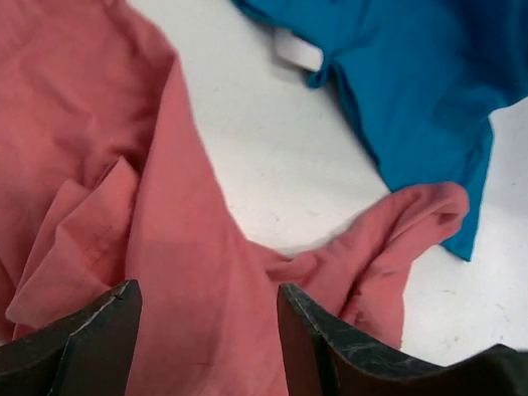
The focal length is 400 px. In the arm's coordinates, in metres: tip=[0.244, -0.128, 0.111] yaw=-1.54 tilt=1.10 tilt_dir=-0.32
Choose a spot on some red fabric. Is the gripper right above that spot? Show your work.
Red fabric: at (62, 183)
Spot straight below the gripper: (158, 288)
Error right in the picture ≈ -0.039 m
Error up in the picture ≈ 0.051 m
Picture right, in the arm's axes = (cos(yaw), sin(yaw)) = (cos(-1.54), sin(-1.54)) = (0.031, -1.000)
Picture up, in the arm's axes = (-sin(yaw), cos(yaw)) = (1.000, 0.031)
Move = error right × picture right + error up × picture up = -0.039 × (0.031, -1.000) + 0.051 × (1.000, 0.031) = (0.050, 0.041) m
Goal = tip + move = (0.244, -0.128) + (0.050, 0.041) = (0.294, -0.087) m
Length of the move = √(0.050² + 0.041²) = 0.065 m
Lined up (within 0.02 m)? 0.065 ≥ 0.02, so no
